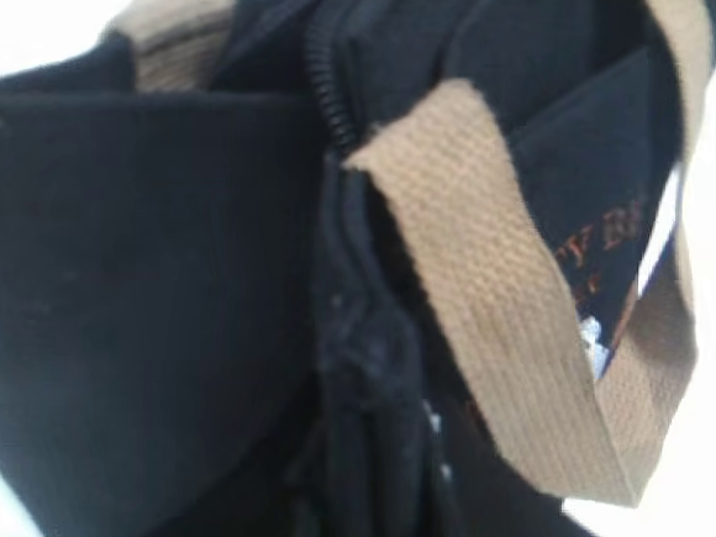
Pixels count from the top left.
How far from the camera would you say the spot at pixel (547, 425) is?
Roughly 133 millimetres.
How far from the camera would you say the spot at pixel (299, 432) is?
Roughly 89 millimetres.
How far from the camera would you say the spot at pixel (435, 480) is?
Roughly 79 millimetres.
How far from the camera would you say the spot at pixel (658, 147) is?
Roughly 189 millimetres.
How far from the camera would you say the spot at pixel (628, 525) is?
Roughly 239 millimetres.
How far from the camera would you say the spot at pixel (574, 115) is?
Roughly 160 millimetres.
